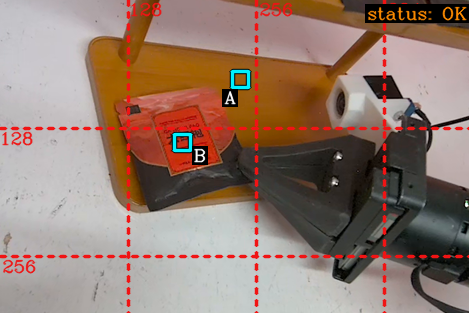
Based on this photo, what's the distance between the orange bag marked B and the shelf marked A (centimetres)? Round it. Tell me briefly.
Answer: ~12 cm
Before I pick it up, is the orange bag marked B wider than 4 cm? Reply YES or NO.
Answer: YES
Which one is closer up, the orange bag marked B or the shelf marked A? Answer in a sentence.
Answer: The orange bag is nearer the lens.
